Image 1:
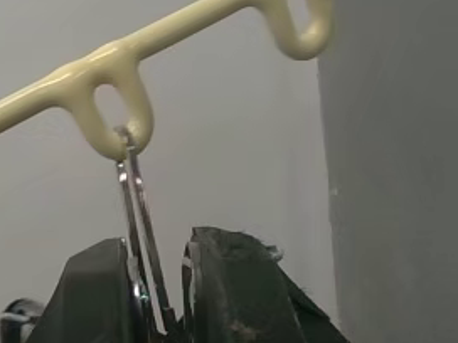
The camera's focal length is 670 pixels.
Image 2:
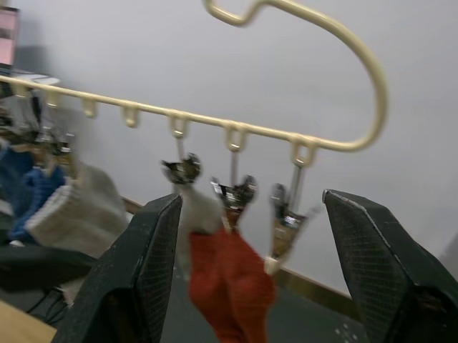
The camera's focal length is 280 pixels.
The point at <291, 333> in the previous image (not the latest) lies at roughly 7.4 cm from the camera.
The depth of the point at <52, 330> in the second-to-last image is 7.3 cm.
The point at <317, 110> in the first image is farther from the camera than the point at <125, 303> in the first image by 73.8 cm.
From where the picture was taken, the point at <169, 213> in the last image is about 8.7 cm away.
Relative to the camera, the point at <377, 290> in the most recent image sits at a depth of 7.1 cm.
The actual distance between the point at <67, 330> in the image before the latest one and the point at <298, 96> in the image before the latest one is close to 74.4 cm.
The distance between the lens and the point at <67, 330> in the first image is 7.3 cm.
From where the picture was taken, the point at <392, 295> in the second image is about 6.5 cm away.
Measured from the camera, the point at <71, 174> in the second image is 24.2 cm away.
